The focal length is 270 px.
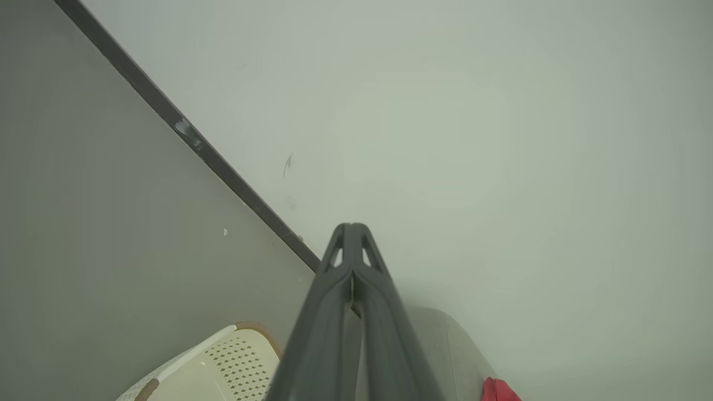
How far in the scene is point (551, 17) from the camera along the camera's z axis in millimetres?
395

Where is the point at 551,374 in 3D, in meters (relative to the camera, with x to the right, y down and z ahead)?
(0.690, 0.642, 0.913)

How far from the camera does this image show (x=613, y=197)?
1.733 feet

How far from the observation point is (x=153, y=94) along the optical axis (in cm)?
55.8

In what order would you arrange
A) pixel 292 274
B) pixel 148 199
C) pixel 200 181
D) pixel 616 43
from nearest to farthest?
pixel 616 43, pixel 148 199, pixel 200 181, pixel 292 274

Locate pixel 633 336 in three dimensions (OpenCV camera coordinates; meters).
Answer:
(0.809, 0.423, 0.738)

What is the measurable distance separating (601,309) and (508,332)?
255 millimetres

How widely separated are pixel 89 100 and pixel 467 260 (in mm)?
866

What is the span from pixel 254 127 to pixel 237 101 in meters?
0.06

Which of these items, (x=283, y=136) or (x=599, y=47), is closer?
(x=599, y=47)

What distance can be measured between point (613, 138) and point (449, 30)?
1.160ft

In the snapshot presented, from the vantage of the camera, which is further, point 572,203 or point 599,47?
point 572,203

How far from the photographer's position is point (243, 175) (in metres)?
0.65

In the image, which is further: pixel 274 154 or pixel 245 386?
pixel 274 154

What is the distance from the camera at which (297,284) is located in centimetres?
72.3

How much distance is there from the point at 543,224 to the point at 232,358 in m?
0.67

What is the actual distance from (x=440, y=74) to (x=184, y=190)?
547 mm

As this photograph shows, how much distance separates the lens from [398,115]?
1.706 feet

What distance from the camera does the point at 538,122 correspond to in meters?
0.48

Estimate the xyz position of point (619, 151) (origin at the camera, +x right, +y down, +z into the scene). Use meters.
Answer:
(0.486, -0.073, 0.479)

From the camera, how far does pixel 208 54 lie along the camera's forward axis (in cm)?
50.6

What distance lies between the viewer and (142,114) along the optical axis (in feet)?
1.79

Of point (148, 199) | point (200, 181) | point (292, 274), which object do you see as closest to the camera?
point (148, 199)
